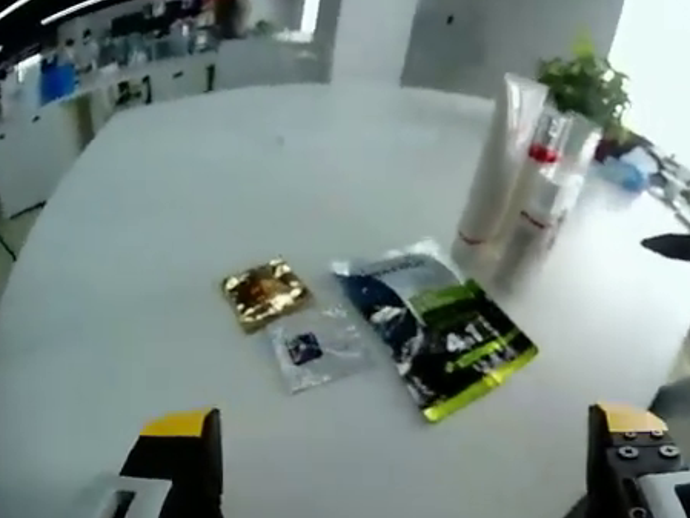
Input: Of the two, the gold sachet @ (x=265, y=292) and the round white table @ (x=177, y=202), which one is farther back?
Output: round white table
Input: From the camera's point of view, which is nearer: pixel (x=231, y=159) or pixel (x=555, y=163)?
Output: pixel (x=555, y=163)
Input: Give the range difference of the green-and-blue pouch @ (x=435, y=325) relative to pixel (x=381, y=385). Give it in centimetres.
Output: 3.6
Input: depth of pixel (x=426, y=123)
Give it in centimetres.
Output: 70.7
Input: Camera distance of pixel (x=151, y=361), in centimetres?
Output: 20.3
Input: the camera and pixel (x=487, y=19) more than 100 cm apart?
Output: Yes
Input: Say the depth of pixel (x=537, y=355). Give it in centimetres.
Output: 22.5
